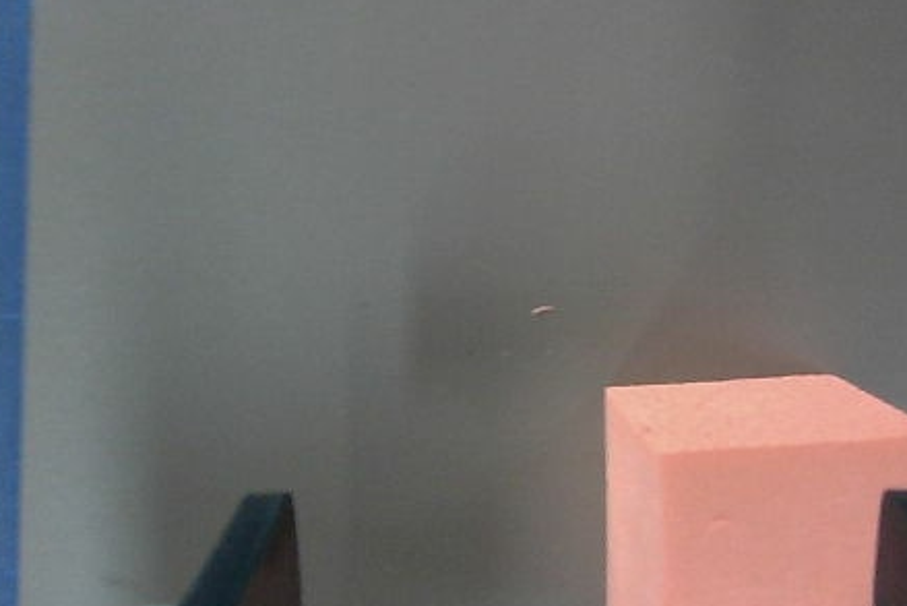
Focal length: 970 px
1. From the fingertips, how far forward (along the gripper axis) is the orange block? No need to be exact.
3 cm
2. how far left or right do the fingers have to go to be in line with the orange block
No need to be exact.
right 3 cm
